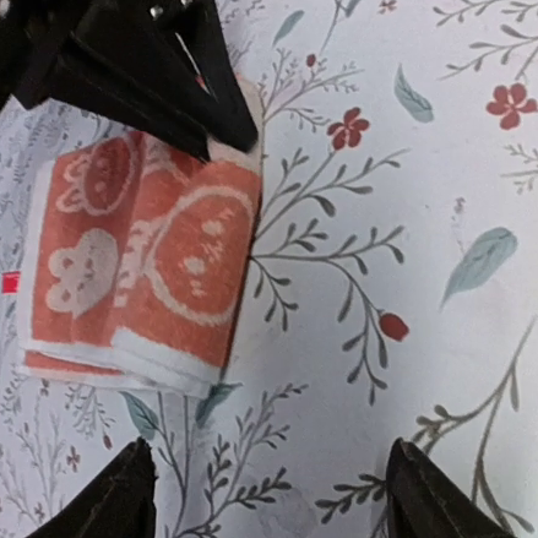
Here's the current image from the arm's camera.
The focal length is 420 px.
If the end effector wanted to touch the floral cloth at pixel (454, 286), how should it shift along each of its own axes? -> Shift 5.5 cm to the right, 2.7 cm up and 4.0 cm forward.
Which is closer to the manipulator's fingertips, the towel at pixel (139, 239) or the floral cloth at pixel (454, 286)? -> The floral cloth — that one's closer.
